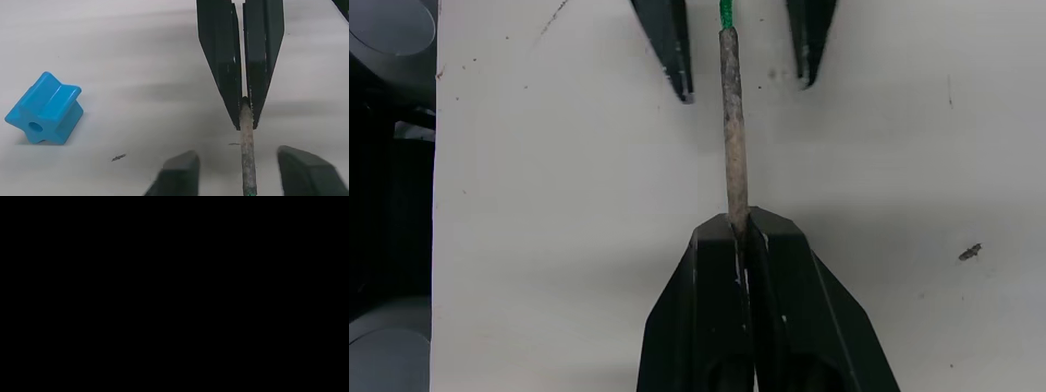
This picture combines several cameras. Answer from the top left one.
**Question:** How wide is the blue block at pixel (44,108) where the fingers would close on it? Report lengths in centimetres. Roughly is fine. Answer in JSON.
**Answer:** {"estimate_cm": 4}

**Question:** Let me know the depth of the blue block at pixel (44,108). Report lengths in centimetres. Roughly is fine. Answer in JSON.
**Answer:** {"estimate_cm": 16}

